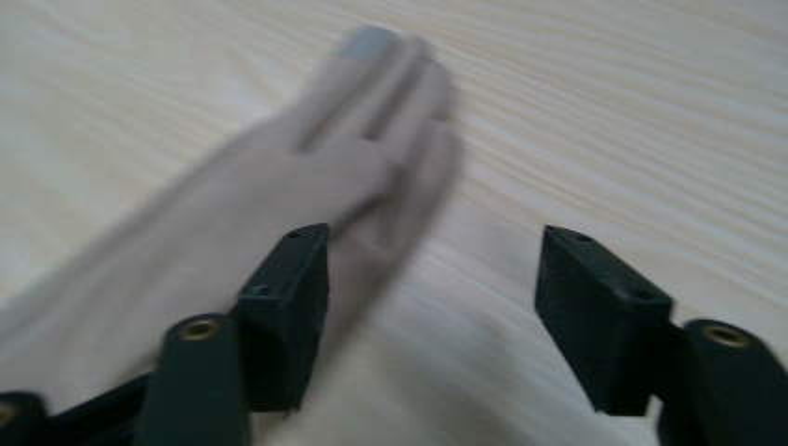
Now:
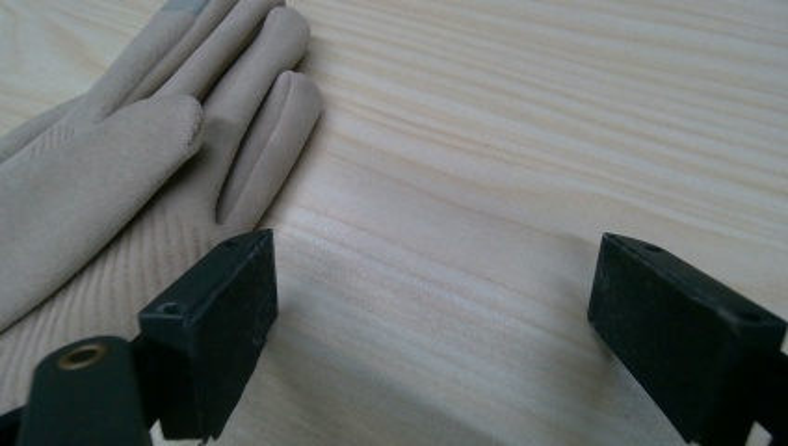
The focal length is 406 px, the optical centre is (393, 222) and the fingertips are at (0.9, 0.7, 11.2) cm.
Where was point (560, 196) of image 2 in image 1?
[662, 260]
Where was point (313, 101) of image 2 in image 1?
[453, 148]
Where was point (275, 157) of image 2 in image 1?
[425, 195]
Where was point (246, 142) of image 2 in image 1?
[401, 178]
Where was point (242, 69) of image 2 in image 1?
[400, 115]
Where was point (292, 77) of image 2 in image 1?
[438, 125]
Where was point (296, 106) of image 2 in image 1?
[444, 153]
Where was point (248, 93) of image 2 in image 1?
[405, 137]
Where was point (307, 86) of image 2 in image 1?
[450, 134]
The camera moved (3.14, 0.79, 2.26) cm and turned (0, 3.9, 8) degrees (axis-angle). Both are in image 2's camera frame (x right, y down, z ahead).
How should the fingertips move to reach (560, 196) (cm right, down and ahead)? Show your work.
In image 1: (662, 260)
Lens distortion: small
Corrected for the turn = (662, 260) rotated by (0, -3.9, -8) degrees = (626, 224)
Shift in x = 626 − 560 = 66 px
Pixels from centre = 626 − 393 = 233 px
Depth = (focal length × move right − pixels from centre × move ahead) ÷ shift = (406 × 3.14 − 233 × 2.26) ÷ 66 = (1274.84 − 526.58) ÷ 66 = 748.26 ÷ 66 = 11.3 cm
Right of the camera = (x − centre x) × depth ÷ focal length = (560 − 393) × 11.3 ÷ 406 = 4.6 cm
Down from the camera = (y − centre y) × depth ÷ focal length = (196 − 222) × 11.3 ÷ 406 = -0.7 cm
Offset = (right, down, depth) − fingertips = (4.6, -0.7, 11.3) − (0.9, 0.7, 11.2) = (3.7, -1.4, 0.1) cm
Is that point where the fingertips would close? maybe
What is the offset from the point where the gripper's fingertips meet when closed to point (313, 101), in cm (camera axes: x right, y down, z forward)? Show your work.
In image 1: (453, 148)
Lens distortion: small
Corrected for the turn = (453, 148) rotated by (0, -3.9, -8) degrees = (414, 143)
Shift in x = 414 − 313 = 101 px
Pixels from centre = 414 − 393 = 21 px
Depth = (focal length × move right − pixels from centre × move ahead) ÷ shift = (406 × 3.14 − 21 × 2.26) ÷ 101 = (1274.84 − 47.46) ÷ 101 = 1227.38 ÷ 101 = 12.2 cm
Right of the camera = (x − centre x) × depth ÷ focal length = (313 − 393) × 12.2 ÷ 406 = -2.4 cm
Down from the camera = (y − centre y) × depth ÷ focal length = (101 − 222) × 12.2 ÷ 406 = -3.6 cm
Offset = (right, down, depth) − fingertips = (-2.4, -3.6, 12.2) − (0.9, 0.7, 11.2) = (-3.3, -4.3, 1.0) cm
Is that point where the fingertips would close? no
